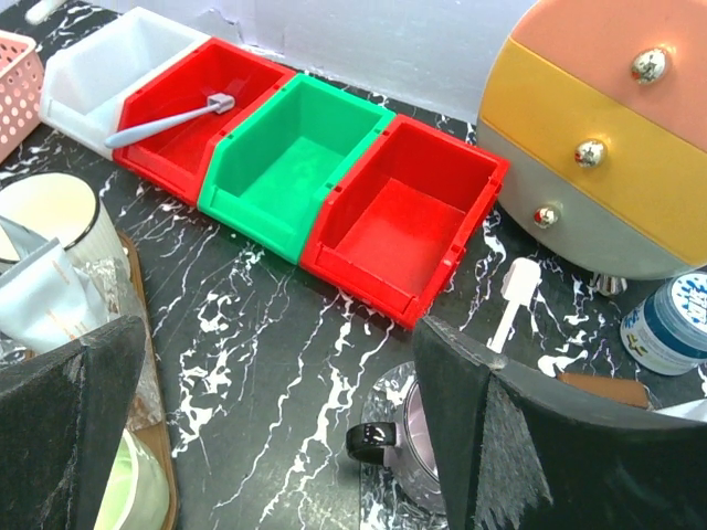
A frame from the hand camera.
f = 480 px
[INFO] the pale toothpaste tube at x=42, y=298 L/R: Left.
[INFO] left or right the blue-lidded jar at x=688, y=320: Right.
[INFO] Euclidean distance to the dark mug at x=397, y=443 from fingertips: 18.9 cm.
